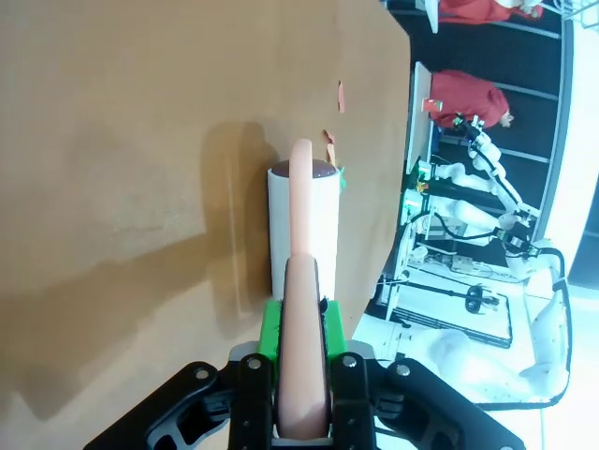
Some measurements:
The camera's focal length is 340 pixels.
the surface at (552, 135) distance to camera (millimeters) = 3457
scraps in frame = Yep
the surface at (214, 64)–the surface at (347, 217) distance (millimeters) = 289
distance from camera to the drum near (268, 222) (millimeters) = Not visible
